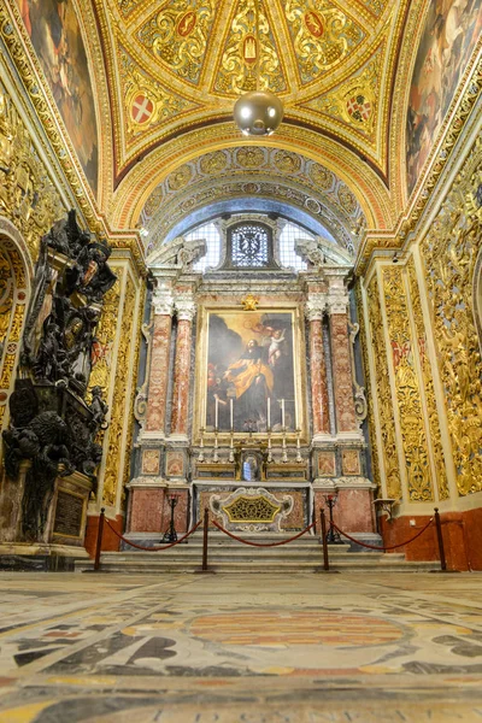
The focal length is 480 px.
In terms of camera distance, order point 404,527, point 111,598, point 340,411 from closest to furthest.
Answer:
point 111,598 → point 404,527 → point 340,411

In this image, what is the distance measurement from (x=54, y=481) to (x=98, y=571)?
1.31 m

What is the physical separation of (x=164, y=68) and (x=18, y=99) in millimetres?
5353

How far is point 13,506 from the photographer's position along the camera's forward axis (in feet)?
17.9

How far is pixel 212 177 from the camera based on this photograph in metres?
12.5

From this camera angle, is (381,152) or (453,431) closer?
(453,431)

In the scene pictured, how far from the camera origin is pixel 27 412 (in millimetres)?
5785

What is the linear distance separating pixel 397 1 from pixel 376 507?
9941 millimetres

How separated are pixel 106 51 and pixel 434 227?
24.3 feet

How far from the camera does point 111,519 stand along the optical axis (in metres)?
8.57

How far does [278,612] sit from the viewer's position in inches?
54.0

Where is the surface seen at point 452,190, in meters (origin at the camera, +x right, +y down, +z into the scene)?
(3.35, -2.70, 7.55)

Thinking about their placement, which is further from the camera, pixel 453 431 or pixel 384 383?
pixel 384 383

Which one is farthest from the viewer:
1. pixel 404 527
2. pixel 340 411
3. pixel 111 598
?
pixel 340 411

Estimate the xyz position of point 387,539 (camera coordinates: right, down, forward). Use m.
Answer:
(2.70, 3.27, 8.77)

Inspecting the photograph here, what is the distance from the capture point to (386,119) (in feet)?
33.9

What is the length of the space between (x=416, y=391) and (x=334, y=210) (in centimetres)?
557

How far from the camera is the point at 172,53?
34.4 ft

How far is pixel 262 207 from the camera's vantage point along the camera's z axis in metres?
13.4

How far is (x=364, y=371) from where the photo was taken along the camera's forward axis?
35.4 feet

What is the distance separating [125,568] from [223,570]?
47.3 inches

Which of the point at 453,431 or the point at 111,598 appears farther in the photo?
the point at 453,431

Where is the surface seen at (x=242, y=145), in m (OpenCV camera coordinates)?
(0.04, -5.26, 11.59)
